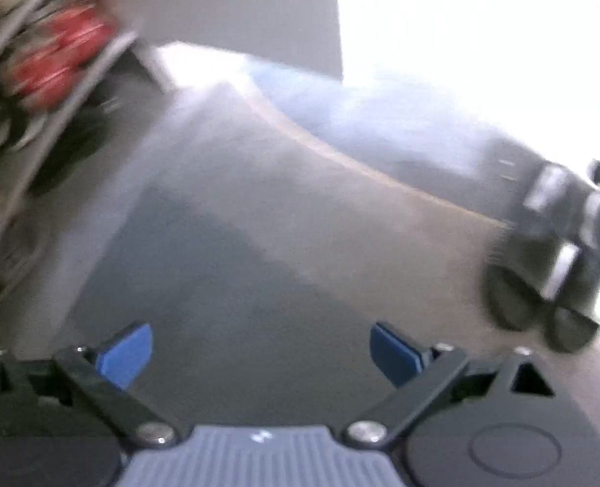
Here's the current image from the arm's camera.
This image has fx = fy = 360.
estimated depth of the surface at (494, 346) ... 42.9 cm.
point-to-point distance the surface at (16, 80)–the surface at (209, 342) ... 53.2 cm.
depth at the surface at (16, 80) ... 40.9 cm.
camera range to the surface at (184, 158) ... 58.2 cm.
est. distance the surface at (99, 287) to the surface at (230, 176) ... 30.1 cm.
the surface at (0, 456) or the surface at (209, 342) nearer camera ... The surface at (0, 456).
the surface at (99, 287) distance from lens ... 56.4 cm.
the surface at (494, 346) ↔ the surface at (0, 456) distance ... 51.3 cm.
